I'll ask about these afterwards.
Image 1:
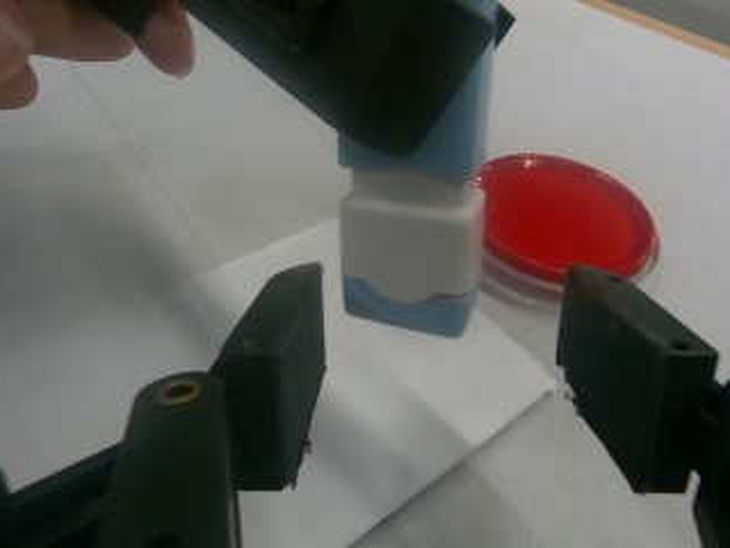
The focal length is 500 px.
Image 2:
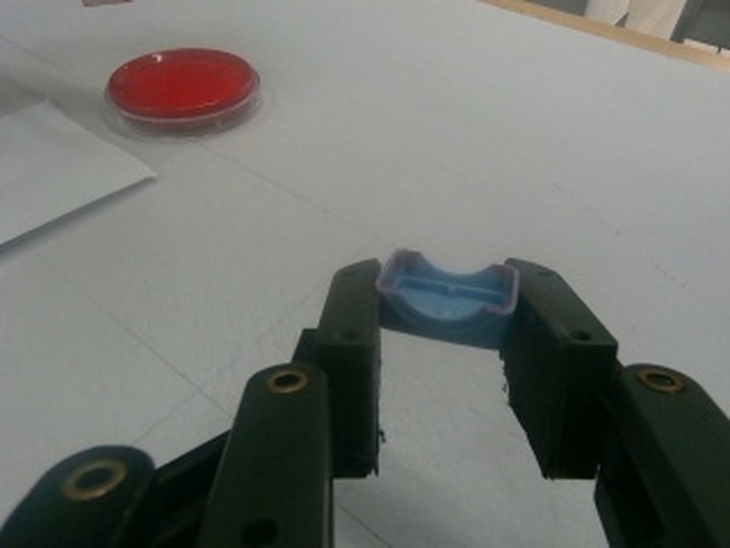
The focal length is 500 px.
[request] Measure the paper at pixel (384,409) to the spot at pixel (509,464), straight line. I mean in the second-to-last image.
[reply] The distance is about 38 mm.
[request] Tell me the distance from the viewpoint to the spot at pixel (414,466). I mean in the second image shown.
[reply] Around 141 mm.
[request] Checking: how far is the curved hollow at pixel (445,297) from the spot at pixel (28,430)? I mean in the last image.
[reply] Straight line: 136 mm.
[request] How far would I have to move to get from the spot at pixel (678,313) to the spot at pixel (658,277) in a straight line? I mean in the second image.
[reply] It comes to 19 mm.
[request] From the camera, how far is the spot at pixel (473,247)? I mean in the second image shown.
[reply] Around 205 mm.
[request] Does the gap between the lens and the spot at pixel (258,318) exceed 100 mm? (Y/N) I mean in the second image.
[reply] Y
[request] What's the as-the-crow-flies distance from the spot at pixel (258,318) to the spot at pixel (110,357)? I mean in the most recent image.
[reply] Approximately 49 mm.
